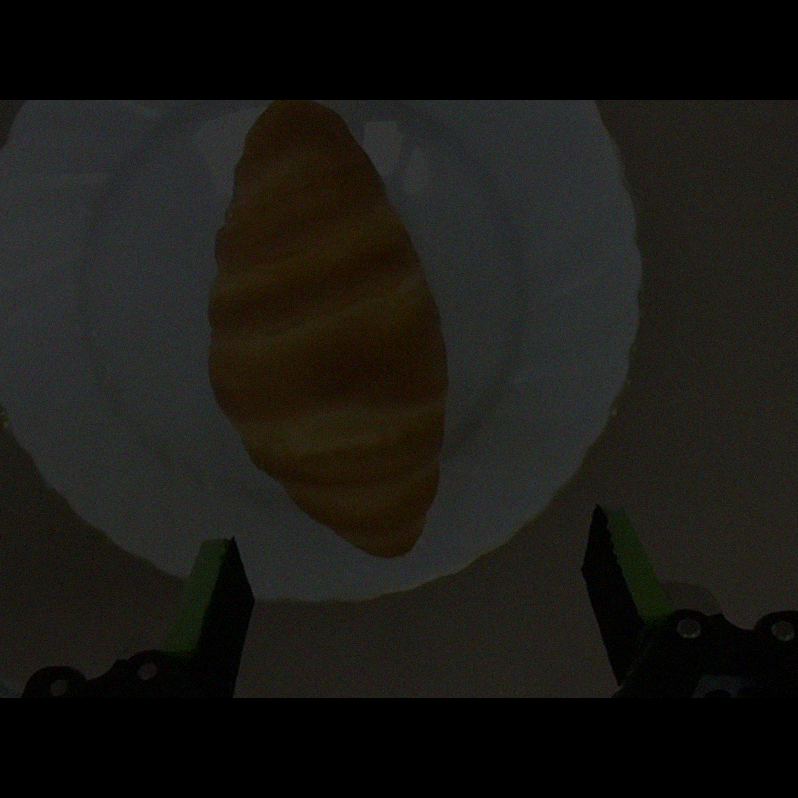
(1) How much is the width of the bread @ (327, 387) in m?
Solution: About 0.065 m, judging by the image.
